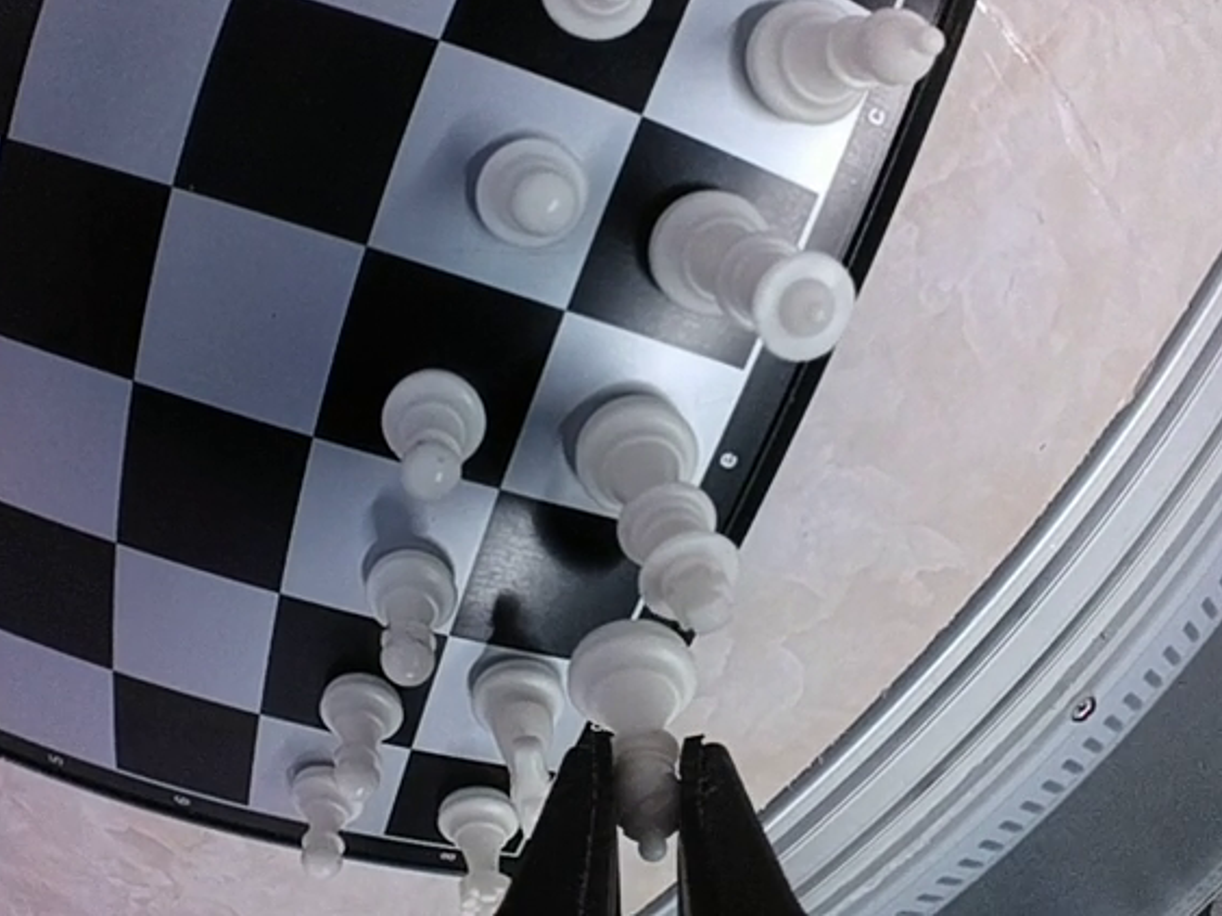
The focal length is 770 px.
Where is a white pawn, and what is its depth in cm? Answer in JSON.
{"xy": [430, 415], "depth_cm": 10.8}
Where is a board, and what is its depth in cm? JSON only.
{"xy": [228, 92], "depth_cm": 9.3}
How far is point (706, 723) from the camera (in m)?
0.177
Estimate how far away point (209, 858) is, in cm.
16.3
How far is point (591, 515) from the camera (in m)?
0.129
